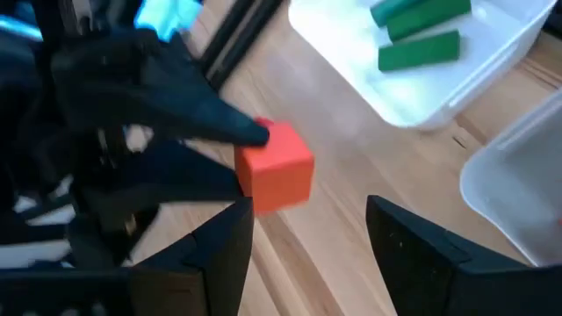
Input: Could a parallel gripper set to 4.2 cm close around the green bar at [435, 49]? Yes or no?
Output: Yes.
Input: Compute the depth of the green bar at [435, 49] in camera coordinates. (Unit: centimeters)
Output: It's 27.2 cm away.
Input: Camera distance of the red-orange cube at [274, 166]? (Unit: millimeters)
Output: That's 132 mm.
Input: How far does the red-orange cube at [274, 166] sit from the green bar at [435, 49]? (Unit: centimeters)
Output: ~23.3 cm
